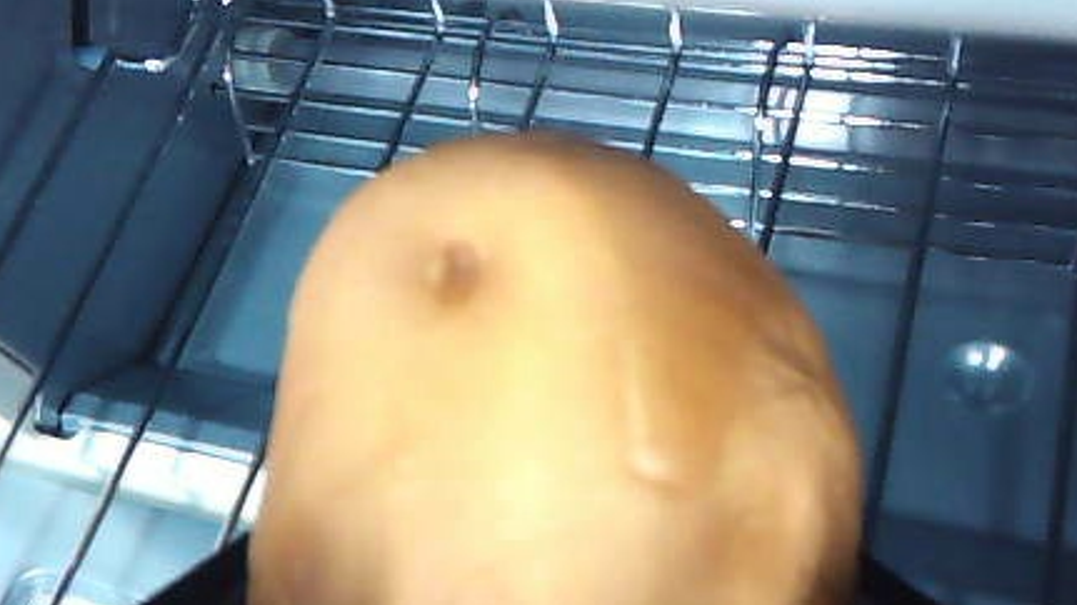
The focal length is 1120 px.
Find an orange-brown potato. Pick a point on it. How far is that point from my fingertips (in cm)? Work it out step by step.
Where the fingertips would meet: at (553, 553), depth ~ 13.4 cm
Orange-brown potato: at (548, 518), depth ~ 8.3 cm
Forward = object depth - fingertip depth = 8.3 - 13.4 = -5.1 cm
Right of the fingertips ~ 0.0 cm
Down from the fingertips ~ -1.2 cm
Distance = sqrt(forward**2 + right**2 + down**2) = sqrt((-5.1)**2 + 0.0**2 + (-1.2)**2) = 5.2 cm
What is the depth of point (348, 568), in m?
0.088
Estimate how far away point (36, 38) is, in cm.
21.4
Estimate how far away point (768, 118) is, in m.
0.237
